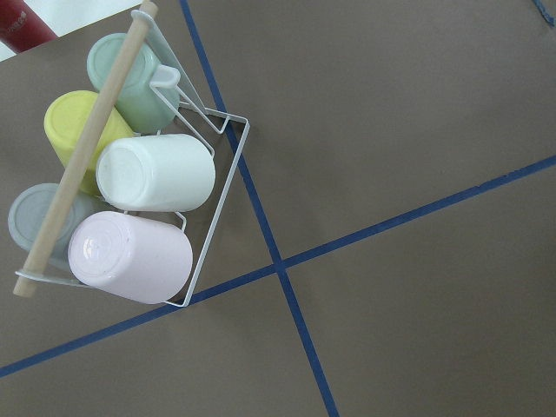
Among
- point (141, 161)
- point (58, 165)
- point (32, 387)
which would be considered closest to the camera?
point (141, 161)

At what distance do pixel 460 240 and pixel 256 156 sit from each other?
0.25m

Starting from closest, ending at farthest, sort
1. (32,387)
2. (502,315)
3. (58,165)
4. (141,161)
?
(141,161) < (502,315) < (32,387) < (58,165)

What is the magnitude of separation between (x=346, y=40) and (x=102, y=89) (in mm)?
309

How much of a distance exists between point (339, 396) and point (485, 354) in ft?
0.50

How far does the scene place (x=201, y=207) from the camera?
474 mm

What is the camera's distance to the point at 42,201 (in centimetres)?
32.1

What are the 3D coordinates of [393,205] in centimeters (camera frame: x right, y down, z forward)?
(12.9, -0.6, 45.0)

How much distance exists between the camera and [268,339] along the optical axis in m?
0.43

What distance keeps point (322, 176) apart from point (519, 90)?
0.25m

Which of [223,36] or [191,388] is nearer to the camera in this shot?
[191,388]

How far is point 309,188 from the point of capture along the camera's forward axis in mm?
466

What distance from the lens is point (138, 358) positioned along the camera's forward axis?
44.5cm

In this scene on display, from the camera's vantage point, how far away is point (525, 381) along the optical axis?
39.6 centimetres

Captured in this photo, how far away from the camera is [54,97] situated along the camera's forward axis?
53.4 cm

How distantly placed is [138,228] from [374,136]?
288mm

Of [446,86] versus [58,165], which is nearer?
[446,86]

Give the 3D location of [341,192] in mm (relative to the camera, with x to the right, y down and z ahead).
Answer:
(72, -21, 460)

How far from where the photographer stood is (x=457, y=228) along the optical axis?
17.19 inches

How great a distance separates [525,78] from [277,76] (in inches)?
11.38

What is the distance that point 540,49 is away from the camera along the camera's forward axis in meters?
0.47

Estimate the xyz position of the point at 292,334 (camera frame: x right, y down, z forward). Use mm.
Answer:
(15, 132, 432)

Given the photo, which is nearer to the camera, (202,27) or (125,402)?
(125,402)
